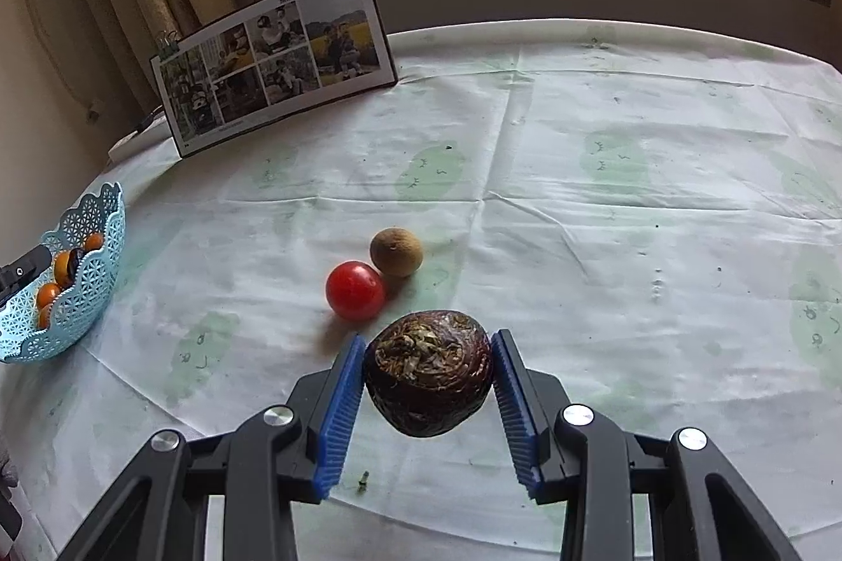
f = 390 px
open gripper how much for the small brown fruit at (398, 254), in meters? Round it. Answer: Roughly 0.03 m.
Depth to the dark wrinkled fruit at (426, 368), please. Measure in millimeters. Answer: 102 mm.
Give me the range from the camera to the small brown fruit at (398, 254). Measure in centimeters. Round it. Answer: About 19 cm from the camera.
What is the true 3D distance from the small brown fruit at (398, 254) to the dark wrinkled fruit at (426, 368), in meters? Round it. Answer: Around 0.09 m, point to point.
